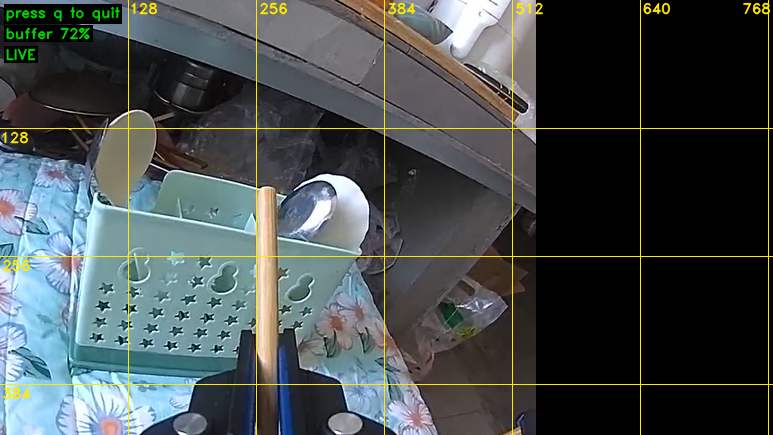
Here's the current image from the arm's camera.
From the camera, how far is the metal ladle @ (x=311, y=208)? 280 millimetres
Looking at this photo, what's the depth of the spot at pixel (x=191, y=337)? 295 millimetres
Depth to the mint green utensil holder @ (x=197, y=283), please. 269 millimetres
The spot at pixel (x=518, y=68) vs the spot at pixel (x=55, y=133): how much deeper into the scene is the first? 566 millimetres
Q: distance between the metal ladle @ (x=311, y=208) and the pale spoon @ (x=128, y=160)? 128 millimetres
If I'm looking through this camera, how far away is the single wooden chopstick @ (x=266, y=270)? 131 millimetres
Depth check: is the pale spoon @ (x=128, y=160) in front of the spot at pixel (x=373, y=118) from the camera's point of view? yes
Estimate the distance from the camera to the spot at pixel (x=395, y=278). 815 millimetres
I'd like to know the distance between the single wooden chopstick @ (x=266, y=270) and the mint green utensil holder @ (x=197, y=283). 147 millimetres
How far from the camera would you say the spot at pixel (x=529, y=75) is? 1160 millimetres
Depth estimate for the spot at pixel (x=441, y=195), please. 746 millimetres
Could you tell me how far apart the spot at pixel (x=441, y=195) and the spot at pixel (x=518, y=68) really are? 759 millimetres
